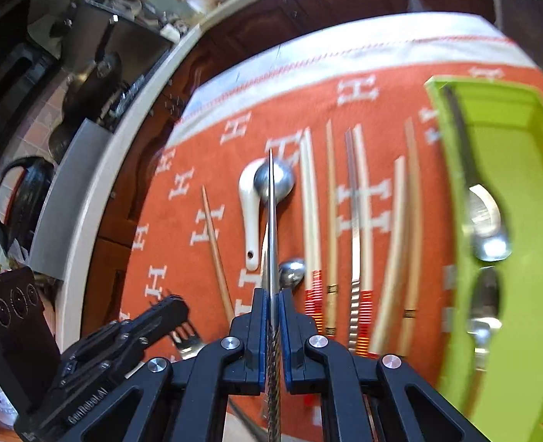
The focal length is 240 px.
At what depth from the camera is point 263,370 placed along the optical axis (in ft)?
0.219

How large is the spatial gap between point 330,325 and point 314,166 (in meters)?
0.142

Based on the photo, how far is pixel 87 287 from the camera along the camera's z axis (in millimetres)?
342

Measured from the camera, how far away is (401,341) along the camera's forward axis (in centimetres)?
12.1

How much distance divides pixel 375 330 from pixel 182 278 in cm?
21.7

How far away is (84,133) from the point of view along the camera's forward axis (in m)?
0.382

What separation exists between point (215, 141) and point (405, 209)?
279 mm

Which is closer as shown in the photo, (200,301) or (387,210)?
(387,210)

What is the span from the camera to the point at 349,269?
0.166 m

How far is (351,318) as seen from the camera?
148 millimetres

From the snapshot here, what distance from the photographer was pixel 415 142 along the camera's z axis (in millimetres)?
170

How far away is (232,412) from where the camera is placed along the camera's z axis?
0.529 feet

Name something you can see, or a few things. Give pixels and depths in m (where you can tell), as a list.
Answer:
- metal chopstick (272, 221)
- small metal spoon (291, 273): 0.186 m
- black kettle (25, 201)
- green tray (523, 198)
- metal fork (185, 338)
- large metal spoon (279, 182)

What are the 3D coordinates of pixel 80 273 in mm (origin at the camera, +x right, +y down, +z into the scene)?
(-358, 90, 328)

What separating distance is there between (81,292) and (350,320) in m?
0.451

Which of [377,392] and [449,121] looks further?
[449,121]

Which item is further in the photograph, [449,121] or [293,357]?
[449,121]

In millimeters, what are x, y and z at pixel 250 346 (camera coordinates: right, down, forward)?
(-7, 43, 73)
